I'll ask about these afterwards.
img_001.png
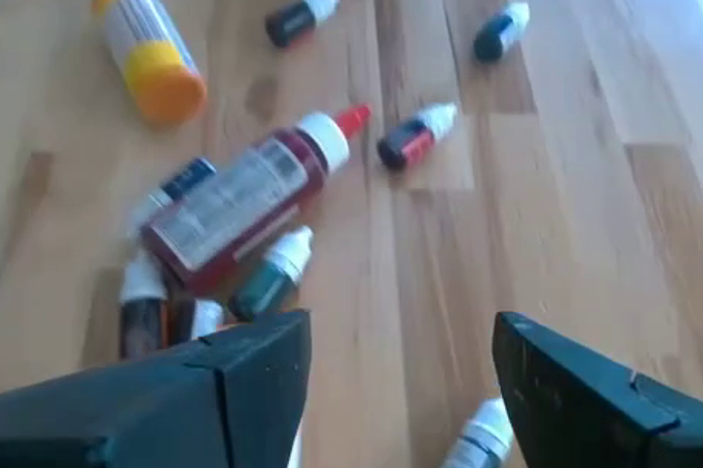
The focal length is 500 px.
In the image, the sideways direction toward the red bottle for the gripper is left.
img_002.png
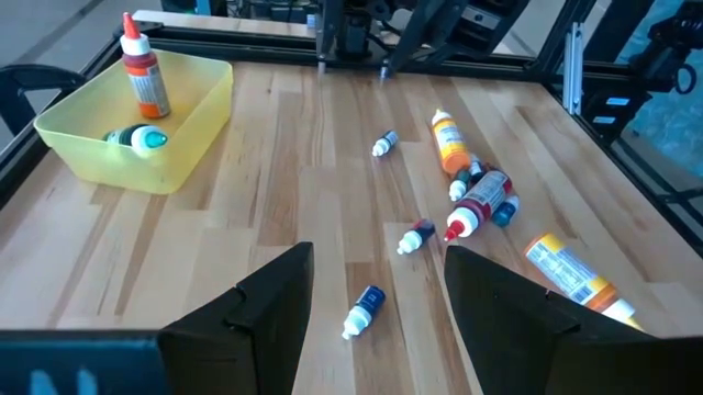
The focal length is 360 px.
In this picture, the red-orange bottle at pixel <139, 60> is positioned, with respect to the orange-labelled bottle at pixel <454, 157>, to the left.
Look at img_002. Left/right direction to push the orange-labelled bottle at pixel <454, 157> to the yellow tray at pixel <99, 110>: left.
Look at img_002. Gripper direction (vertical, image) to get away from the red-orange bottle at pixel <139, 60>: down.
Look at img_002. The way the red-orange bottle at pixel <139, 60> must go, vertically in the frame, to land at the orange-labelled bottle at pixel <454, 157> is down.
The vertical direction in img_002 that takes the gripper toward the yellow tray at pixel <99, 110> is up.
